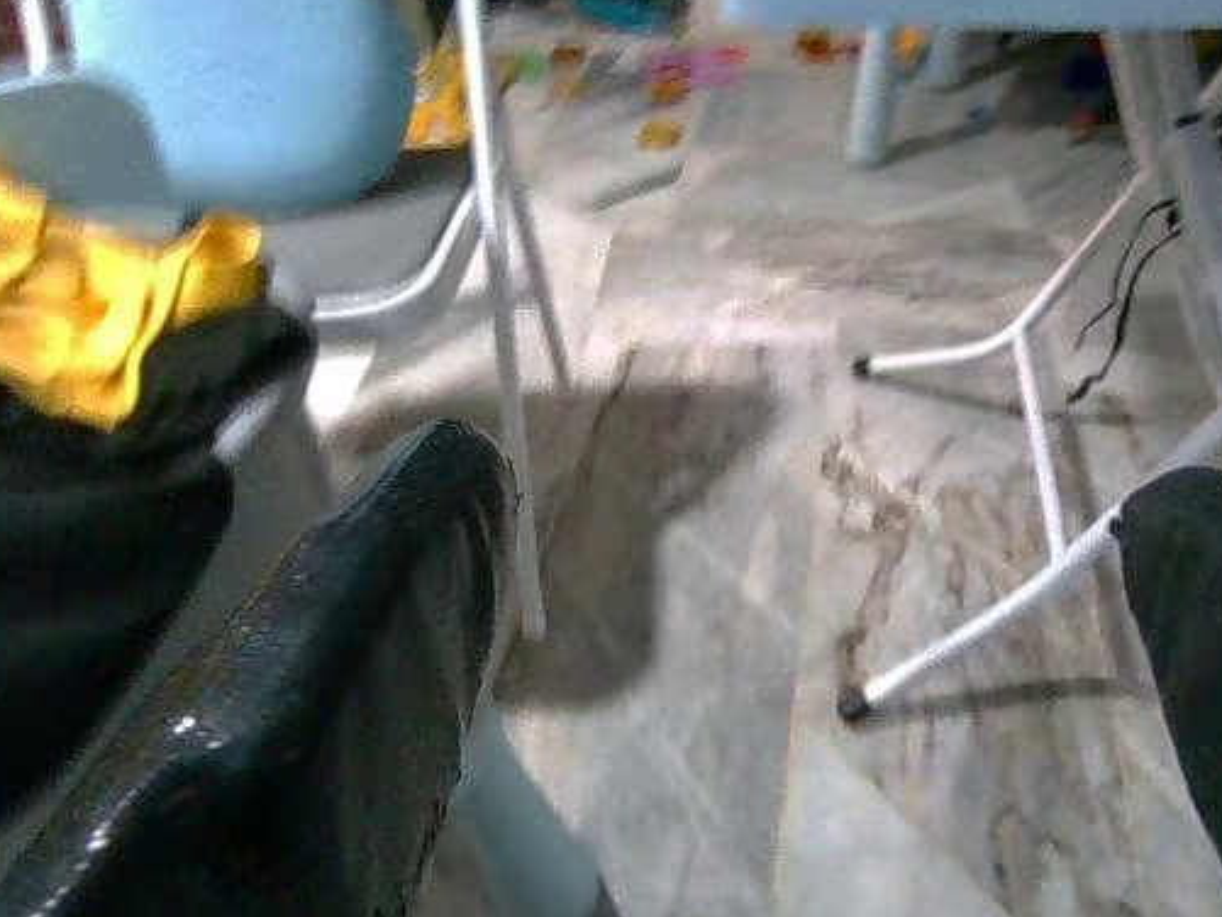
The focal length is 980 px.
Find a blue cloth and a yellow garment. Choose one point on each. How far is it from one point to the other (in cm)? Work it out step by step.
Blue cloth: pixel (237, 8), depth ~ 89.4 cm
Yellow garment: pixel (74, 301), depth ~ 51.9 cm
Difference across the image ~ 35.4 cm
Depth difference = 89.4 - 51.9 = 37.5 cm
Distance = sqrt(difference across the image**2 + depth difference**2) = sqrt(35.4**2 + 37.5**2) = 51.6 cm
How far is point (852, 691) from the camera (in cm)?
103.3
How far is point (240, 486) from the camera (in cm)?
41.4
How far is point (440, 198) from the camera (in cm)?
97.3
